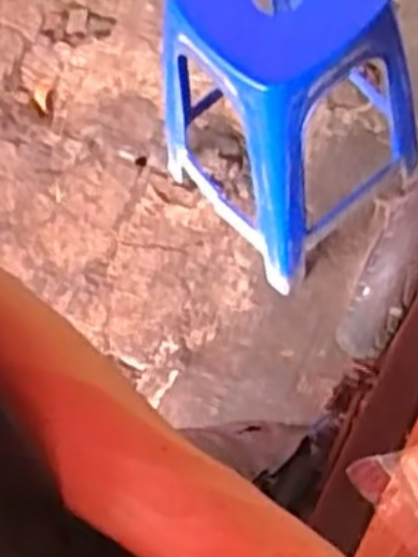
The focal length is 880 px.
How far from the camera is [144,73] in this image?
1.73 meters

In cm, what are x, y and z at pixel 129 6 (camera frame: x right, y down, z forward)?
(-14.3, -49.9, 178.2)

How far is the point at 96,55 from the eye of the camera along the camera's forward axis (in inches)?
68.54

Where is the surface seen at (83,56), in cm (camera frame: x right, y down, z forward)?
(-22.4, -39.6, 173.8)

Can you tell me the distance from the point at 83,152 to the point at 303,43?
1.883 feet

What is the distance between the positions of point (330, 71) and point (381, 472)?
718mm

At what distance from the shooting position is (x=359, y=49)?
3.873 feet

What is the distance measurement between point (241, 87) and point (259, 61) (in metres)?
0.04

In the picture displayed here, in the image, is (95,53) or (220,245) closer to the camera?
(220,245)

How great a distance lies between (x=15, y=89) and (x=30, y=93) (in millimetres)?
29

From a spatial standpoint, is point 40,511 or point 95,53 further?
point 95,53

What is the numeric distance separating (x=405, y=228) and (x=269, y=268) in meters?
0.39

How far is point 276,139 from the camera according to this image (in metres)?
1.24

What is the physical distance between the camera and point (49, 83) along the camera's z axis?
1.72m

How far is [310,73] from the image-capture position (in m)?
1.19

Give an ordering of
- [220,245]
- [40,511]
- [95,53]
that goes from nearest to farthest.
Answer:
[40,511] < [220,245] < [95,53]

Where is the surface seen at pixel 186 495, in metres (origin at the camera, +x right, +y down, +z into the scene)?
(-0.011, 0.100, 0.398)

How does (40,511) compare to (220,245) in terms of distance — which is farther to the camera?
(220,245)

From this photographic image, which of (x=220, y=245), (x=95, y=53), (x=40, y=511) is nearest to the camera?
(x=40, y=511)

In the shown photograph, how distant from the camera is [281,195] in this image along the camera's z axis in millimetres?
1331

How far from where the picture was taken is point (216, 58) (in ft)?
3.96

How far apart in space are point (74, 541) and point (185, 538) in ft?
0.18

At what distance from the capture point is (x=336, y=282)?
1530mm
